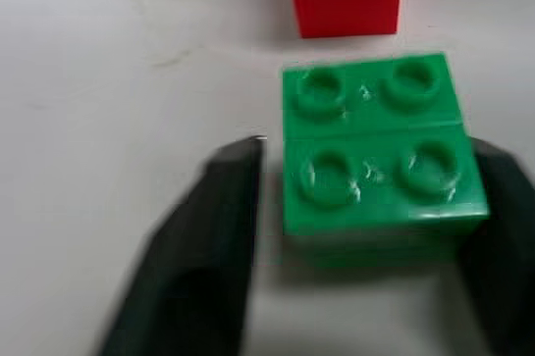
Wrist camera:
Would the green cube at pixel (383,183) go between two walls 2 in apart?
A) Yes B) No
A

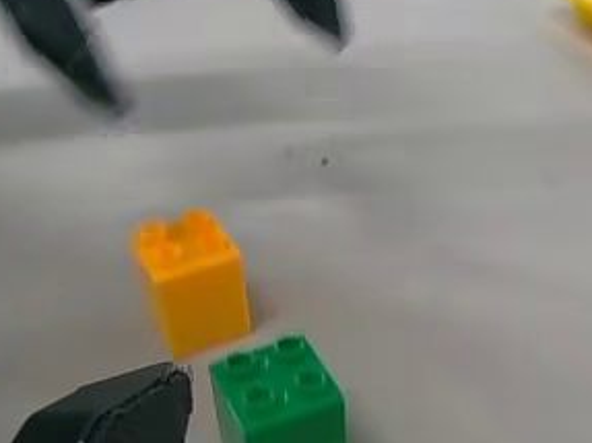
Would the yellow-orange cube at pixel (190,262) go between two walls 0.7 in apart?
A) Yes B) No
B

